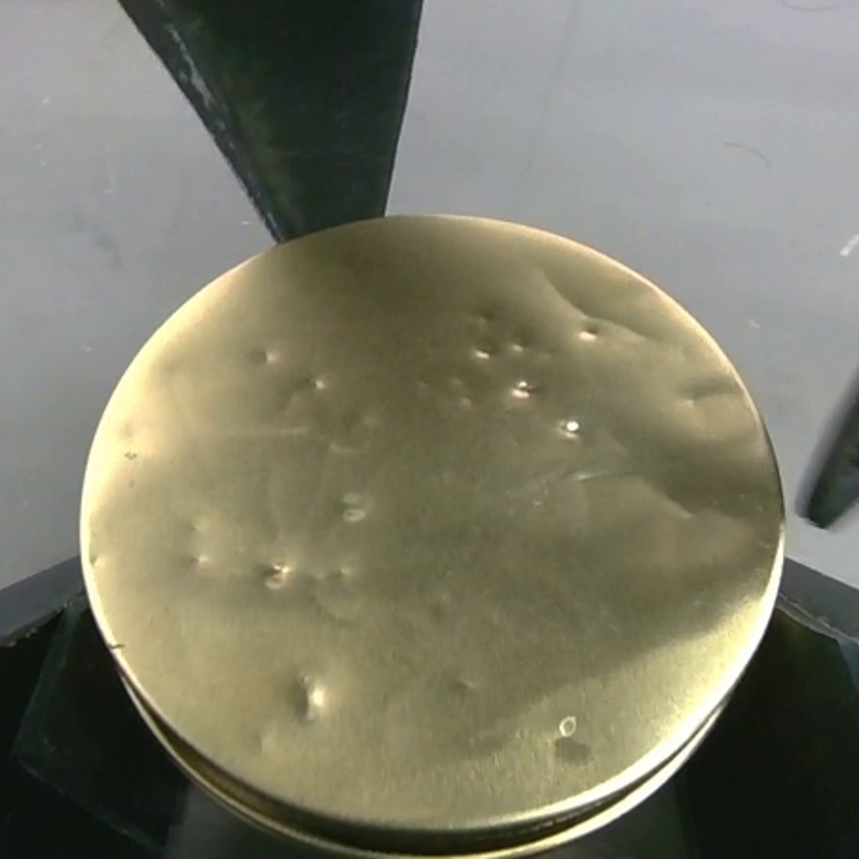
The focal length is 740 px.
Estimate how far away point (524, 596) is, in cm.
7.7
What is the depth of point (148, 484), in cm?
8.4
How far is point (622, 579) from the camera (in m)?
0.078
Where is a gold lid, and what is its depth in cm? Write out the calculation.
Position in the image: (435, 512)
Edge pixels: (82, 534), (782, 534)
Span in pixels = 782 − 82 = 700 px
Actual span ≈ 7.7 cm
Distance = focal length × actual span / span in pixels = 740 × 7.7 / 700 = 8.1 cm
